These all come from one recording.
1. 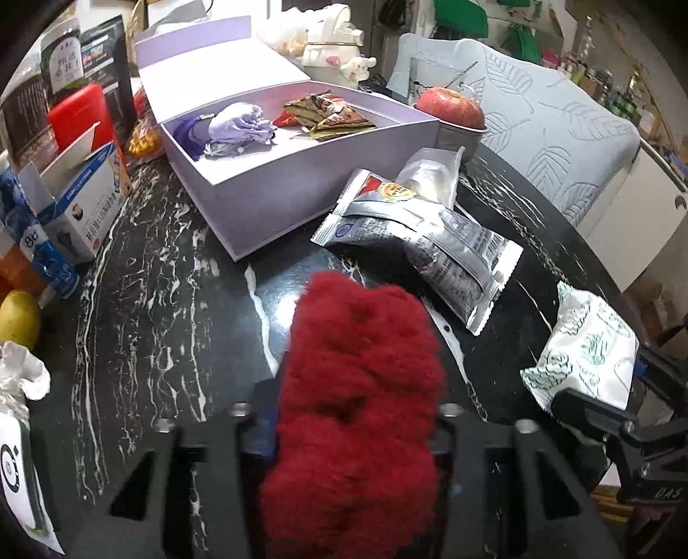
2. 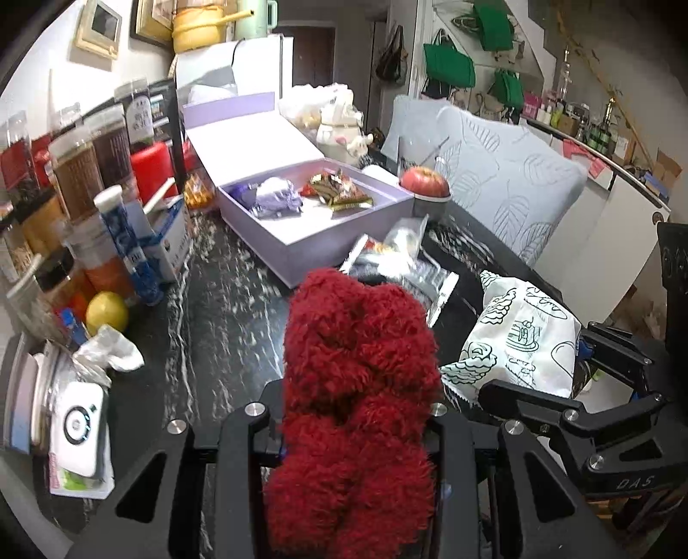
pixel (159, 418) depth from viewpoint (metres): 0.169
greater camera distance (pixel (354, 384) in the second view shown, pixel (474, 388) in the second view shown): pixel (474, 388) in the second view shown
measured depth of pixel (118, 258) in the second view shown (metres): 0.211
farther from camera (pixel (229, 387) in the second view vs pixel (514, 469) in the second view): pixel (229, 387) in the second view
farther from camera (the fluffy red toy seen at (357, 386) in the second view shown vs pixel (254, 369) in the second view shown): pixel (254, 369) in the second view shown
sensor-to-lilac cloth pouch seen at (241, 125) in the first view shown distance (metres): 0.219
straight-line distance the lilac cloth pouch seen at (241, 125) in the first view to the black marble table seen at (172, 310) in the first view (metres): 0.200
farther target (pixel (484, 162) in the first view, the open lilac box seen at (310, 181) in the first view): pixel (484, 162) in the first view
